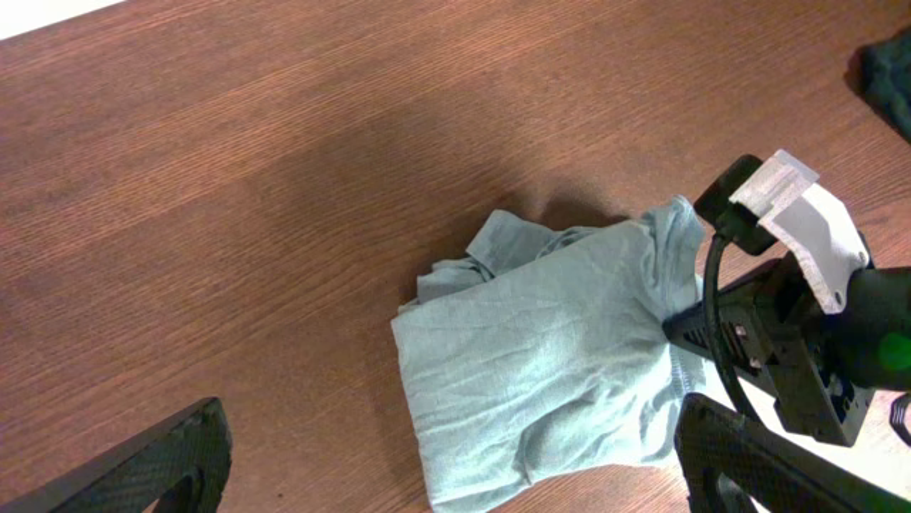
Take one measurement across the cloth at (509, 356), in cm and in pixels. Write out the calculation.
Physical size ≈ 17.1 cm
Endpoints: (401, 377), (660, 328)
Size in the image = √((660 − 401)² + (377 − 328)²) = 264 px
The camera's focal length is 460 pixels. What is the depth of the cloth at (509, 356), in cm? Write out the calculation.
Distance from the camera = focal length × physical size / size in the image = 460 × 17.1 / 264 = 29.8 cm
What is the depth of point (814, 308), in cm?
21.4
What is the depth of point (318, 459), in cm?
29.7
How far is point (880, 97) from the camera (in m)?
0.423
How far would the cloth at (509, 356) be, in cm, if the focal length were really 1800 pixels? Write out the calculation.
Distance from the camera = focal length × physical size / size in the image = 1800 × 17.1 / 264 = 116.6 cm
